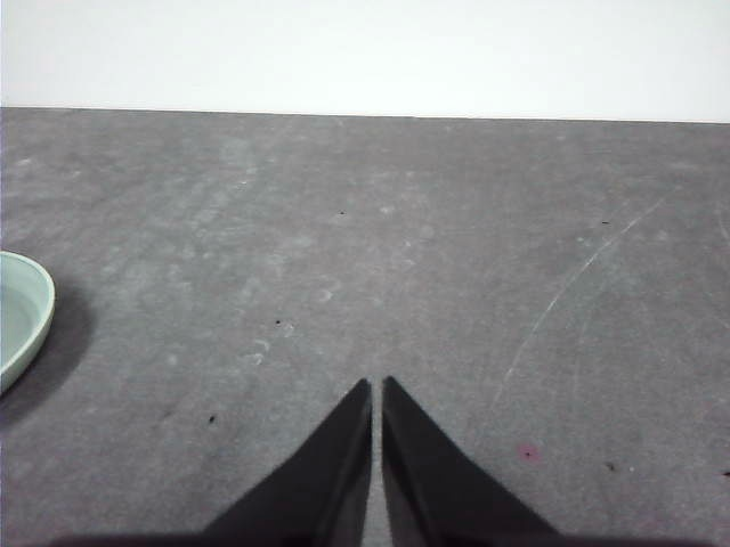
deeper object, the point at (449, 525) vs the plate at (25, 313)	The plate at (25, 313)
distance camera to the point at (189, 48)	672 millimeters
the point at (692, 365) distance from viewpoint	297 millimeters
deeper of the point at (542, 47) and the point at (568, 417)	The point at (542, 47)
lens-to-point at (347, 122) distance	674 millimeters
